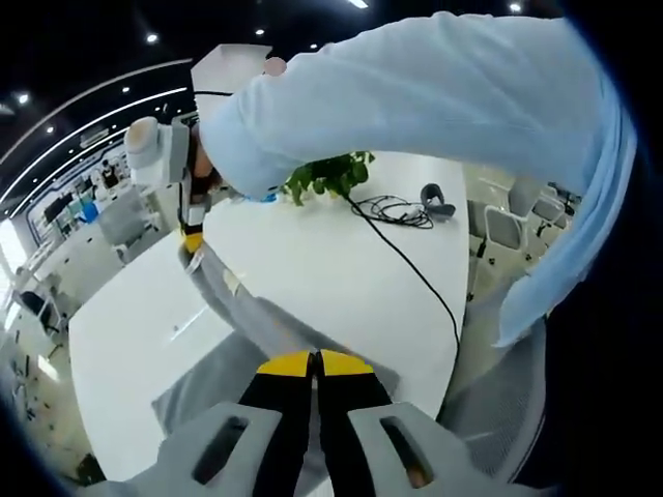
- How much distance lies between the spot at pixel (261,205) and the table seen at (311,259), point to point? No need to be exact.
- It comes to 49cm.
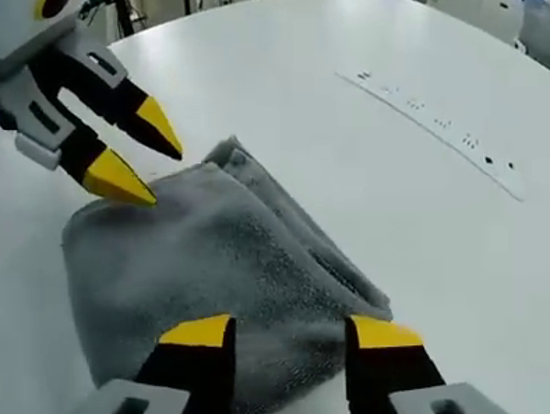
- How much distance lies between the table seen at (521,281) and the spot at pixel (203,252), point to point? No need to be exact.
- It comes to 25cm.
